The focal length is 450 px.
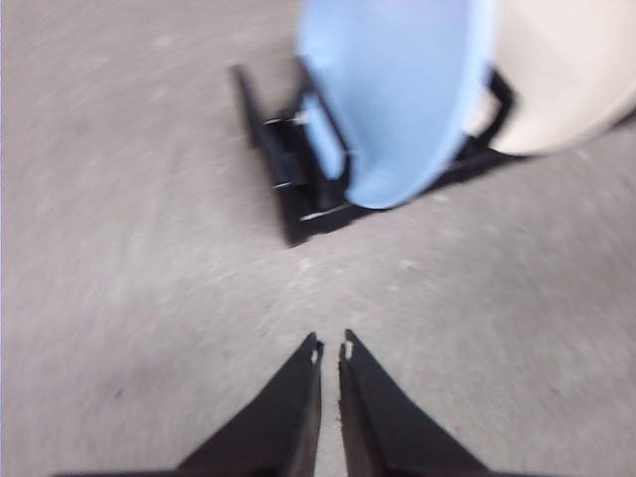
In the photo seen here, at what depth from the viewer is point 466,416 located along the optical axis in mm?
289

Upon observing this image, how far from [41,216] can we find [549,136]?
405 millimetres

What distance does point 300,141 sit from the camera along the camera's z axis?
369 millimetres

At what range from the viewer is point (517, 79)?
35.8 centimetres

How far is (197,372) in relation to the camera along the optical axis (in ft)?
1.014

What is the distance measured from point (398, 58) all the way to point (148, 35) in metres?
0.315

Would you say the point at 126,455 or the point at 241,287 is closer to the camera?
the point at 126,455

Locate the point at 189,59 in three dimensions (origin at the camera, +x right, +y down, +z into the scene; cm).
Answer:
(-14.5, -18.3, 46.5)

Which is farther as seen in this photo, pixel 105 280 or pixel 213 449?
pixel 105 280

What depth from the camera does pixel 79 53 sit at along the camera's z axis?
0.475 metres

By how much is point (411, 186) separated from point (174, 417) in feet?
0.698

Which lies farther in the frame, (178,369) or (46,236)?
(46,236)

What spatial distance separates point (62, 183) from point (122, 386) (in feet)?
0.637

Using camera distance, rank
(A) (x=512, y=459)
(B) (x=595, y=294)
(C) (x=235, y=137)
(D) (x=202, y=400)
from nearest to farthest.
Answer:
(A) (x=512, y=459) → (D) (x=202, y=400) → (B) (x=595, y=294) → (C) (x=235, y=137)

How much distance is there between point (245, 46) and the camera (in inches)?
18.56

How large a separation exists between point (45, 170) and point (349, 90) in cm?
27.6

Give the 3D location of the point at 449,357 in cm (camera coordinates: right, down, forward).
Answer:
(8.0, 8.1, 30.7)

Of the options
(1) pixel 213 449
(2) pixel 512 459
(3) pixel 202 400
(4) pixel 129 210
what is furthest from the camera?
(4) pixel 129 210

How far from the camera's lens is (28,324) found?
1.083 ft

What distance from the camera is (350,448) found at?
0.331ft

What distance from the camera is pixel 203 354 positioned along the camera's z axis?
0.315m

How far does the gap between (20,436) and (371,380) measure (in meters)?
0.303

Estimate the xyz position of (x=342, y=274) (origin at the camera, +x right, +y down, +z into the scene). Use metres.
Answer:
(0.009, 0.028, 0.341)
